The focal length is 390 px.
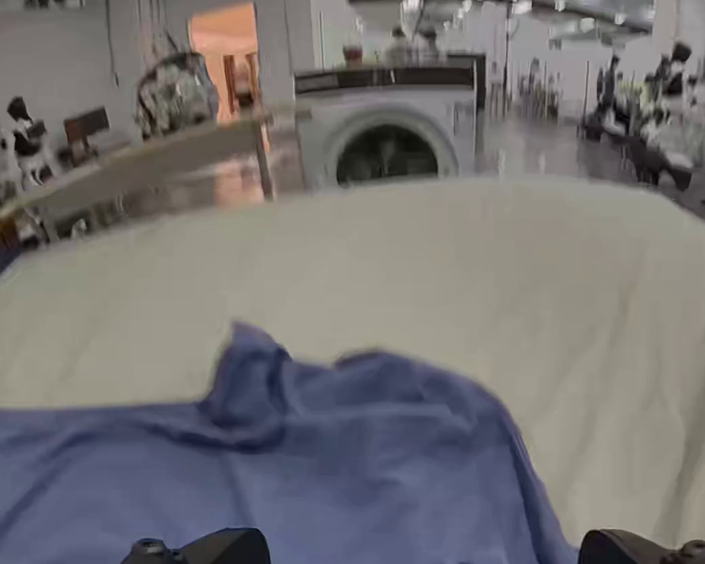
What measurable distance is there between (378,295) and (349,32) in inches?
302.98

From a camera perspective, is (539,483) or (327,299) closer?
(539,483)

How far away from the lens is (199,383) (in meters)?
0.327

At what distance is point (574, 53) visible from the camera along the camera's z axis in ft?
18.269

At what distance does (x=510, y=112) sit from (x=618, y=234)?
719.1cm

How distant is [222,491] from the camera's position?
0.750 ft

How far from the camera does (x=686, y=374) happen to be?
0.242 meters

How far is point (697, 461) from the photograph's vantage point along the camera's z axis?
0.560 feet

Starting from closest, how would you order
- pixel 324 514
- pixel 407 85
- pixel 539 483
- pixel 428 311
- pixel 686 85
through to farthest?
pixel 539 483, pixel 324 514, pixel 428 311, pixel 407 85, pixel 686 85

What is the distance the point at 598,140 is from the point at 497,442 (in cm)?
682.7

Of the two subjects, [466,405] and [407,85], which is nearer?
[466,405]

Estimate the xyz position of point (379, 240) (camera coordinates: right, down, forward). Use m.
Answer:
(0.036, -0.058, 0.531)

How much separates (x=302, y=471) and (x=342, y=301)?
0.674ft

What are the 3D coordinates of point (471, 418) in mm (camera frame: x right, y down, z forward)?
(78, 90, 234)

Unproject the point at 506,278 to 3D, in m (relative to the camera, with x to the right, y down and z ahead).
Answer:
(0.169, -0.007, 0.407)

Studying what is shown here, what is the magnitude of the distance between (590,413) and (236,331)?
0.274 meters

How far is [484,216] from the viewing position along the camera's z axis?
0.581 meters

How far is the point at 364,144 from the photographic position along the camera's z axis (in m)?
1.291

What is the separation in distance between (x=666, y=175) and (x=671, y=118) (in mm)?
624

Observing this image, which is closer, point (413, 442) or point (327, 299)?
point (413, 442)

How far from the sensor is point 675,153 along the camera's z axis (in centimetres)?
293.5

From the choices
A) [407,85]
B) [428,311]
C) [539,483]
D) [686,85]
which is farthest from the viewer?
[686,85]

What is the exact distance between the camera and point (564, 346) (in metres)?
0.299
